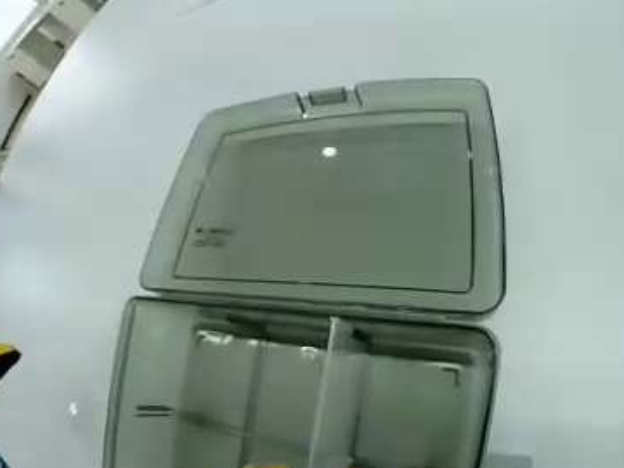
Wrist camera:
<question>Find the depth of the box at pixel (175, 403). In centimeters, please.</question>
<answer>17.6 cm</answer>
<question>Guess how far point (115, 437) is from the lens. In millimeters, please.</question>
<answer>137 mm</answer>
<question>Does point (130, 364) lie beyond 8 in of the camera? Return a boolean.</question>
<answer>false</answer>
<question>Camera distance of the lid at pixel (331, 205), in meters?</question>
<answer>0.163 m</answer>
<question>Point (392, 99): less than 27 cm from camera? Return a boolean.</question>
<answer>true</answer>
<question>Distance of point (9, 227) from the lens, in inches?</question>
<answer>15.6 in</answer>
